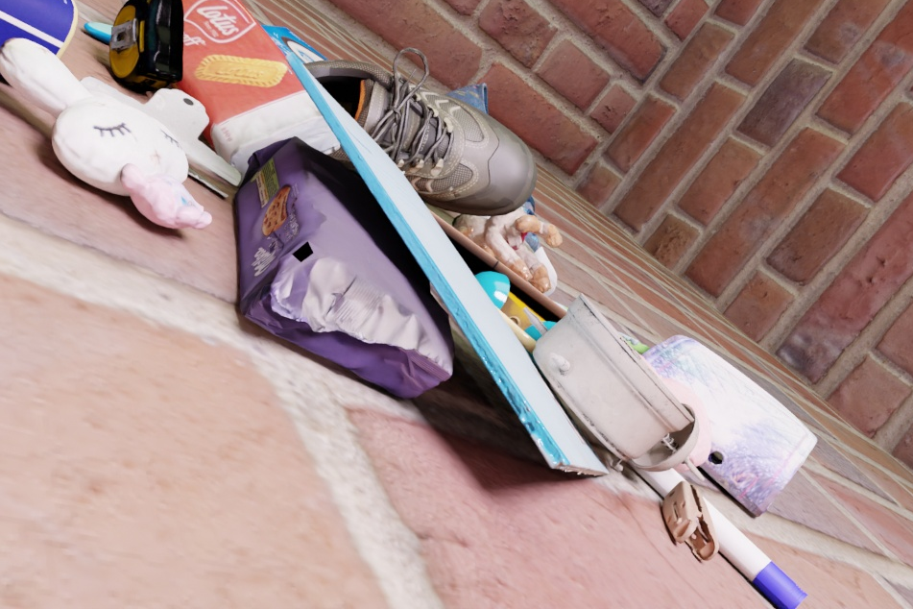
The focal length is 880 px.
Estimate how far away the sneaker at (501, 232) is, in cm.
89.9
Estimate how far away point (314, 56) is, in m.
0.895
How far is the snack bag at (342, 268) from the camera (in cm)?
47.3
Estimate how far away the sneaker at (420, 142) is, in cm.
69.4
